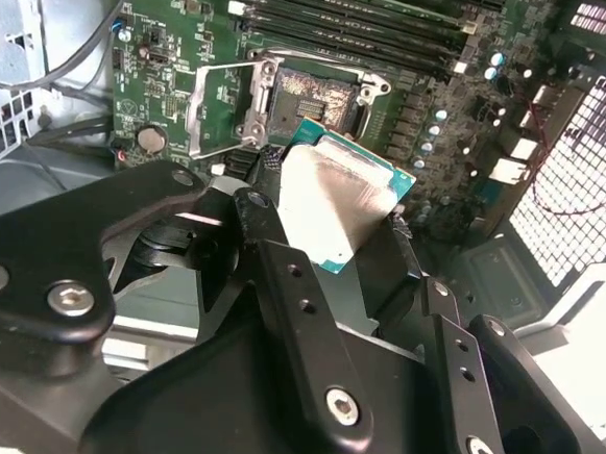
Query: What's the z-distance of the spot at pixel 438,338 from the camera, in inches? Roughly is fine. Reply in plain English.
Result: The depth of the spot at pixel 438,338 is 4 in.
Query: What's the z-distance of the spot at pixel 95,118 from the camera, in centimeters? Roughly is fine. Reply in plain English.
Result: The distance between the lens and the spot at pixel 95,118 is 32 cm.
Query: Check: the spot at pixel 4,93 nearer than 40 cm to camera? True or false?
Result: True
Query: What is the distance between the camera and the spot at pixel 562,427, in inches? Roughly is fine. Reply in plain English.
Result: From where the picture was taken, the spot at pixel 562,427 is about 3 in away.
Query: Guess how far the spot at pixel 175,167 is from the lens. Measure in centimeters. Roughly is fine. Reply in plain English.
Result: The range from the camera to the spot at pixel 175,167 is 11 cm.
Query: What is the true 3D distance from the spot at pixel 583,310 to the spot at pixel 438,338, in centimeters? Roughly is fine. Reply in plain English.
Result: The real-world distance between the spot at pixel 583,310 and the spot at pixel 438,338 is approximately 19 cm.
